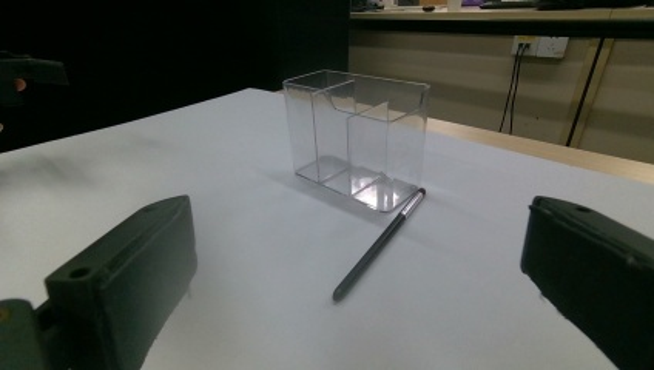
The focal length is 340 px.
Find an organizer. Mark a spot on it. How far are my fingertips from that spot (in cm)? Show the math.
Where the fingertips would meet: at (352, 203), depth ≈ 11.2 cm
Organizer: at (357, 139), depth ≈ 27.8 cm
Forward = object depth - fingertip depth = 27.8 - 11.2 = 16.6 cm
Right of the fingertips ≈ 1.7 cm
Down from the fingertips ≈ -4.3 cm
Total distance = √(forward² + right² + down²) = √(16.6² + 1.7² + (-4.3)²) = 17.2 cm
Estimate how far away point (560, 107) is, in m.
1.273
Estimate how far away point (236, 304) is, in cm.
22.0
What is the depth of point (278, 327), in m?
0.203
